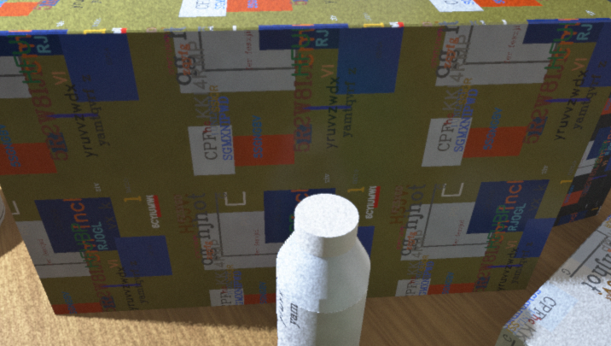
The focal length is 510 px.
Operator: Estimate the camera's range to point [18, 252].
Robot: ~0.354m
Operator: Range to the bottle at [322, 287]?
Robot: ~0.240m
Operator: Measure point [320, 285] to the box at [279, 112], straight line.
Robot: ~0.084m
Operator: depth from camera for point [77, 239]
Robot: ~0.277m
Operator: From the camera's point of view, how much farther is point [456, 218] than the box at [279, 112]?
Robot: ~0.054m
